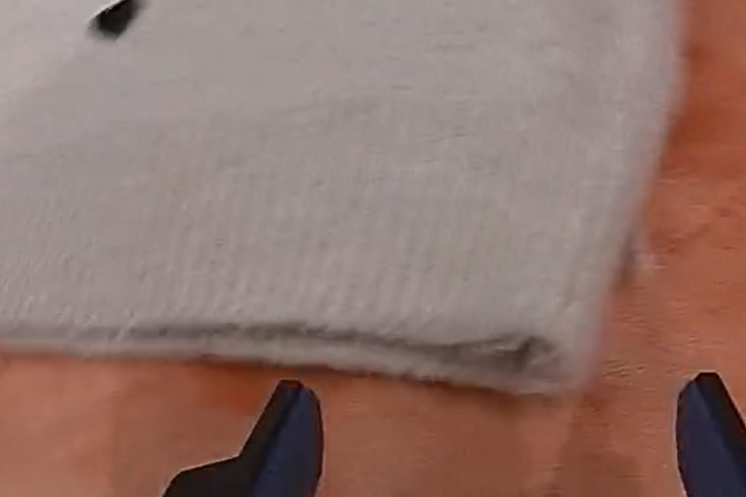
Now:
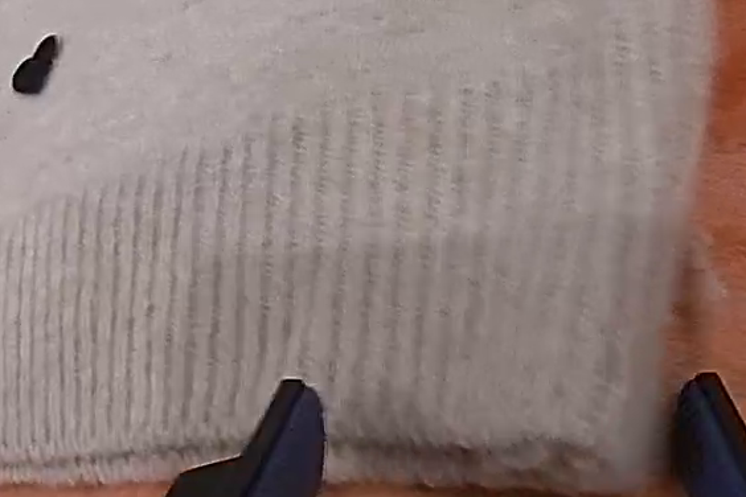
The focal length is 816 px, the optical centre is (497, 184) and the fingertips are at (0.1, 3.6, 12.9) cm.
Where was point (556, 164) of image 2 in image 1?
[548, 162]
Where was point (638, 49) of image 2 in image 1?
[621, 92]
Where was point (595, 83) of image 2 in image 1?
[586, 111]
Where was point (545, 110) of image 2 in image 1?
[546, 123]
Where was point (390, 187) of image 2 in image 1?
[421, 157]
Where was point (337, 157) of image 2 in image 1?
[380, 131]
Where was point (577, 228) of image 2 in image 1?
[556, 209]
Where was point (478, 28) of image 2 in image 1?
[503, 56]
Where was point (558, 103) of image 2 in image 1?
[557, 120]
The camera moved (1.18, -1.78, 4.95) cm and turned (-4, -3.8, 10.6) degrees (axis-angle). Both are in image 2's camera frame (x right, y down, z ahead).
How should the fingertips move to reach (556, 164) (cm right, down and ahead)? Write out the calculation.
Same point in image 1: (548, 162)
Lens distortion: small
Without the rotation = (548, 162) rotated by (4, 3.8, -10.6) degrees = (592, 91)
Parallax in y = 91 - 164 = -73 px
Pixels from centre = 91 - 184 = -93 px
Depth = (focal length * move down - pixels from centre * move ahead) / parallax = (816 * (-1.78) - (-93) * 4.95) / (-73) = (-1452.48 - (-460.35)) / (-73) = -992.13 / (-73) = 13.6 cm
Right of the camera = (x - centre x) * depth / focal length = (556 - 497) * 13.6 / 816 = 1.0 cm
Down from the camera = (y - centre y) * depth / focal length = (164 - 184) * 13.6 / 816 = -0.3 cm
From the fingertips = (right, down, depth) - fingertips = (1.0, -0.3, 13.6) - (0.1, 3.6, 12.9) = (0.9, -3.9, 0.7) cm
Would closing now pinch that exact spot? no
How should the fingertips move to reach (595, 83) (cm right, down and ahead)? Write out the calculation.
Same point in image 1: (586, 111)
Lens distortion: small
Without the rotation = (586, 111) rotated by (4, 3.8, -10.6) degrees = (621, 32)
Parallax in y = 32 - 83 = -51 px
Pixels from centre = 32 - 184 = -152 px
Depth = (focal length * move down - pixels from centre * move ahead) / parallax = (816 * (-1.78) - (-152) * 4.95) / (-51) = (-1452.48 - (-752.4)) / (-51) = -700.08 / (-51) = 13.7 cm
Right of the camera = (x - centre x) * depth / focal length = (595 - 497) * 13.7 / 816 = 1.6 cm
Down from the camera = (y - centre y) * depth / focal length = (83 - 184) * 13.7 / 816 = -1.7 cm
From the fingertips = (right, down, depth) - fingertips = (1.6, -1.7, 13.7) - (0.1, 3.6, 12.9) = (1.5, -5.3, 0.8) cm
Would closing now pinch that exact spot? no
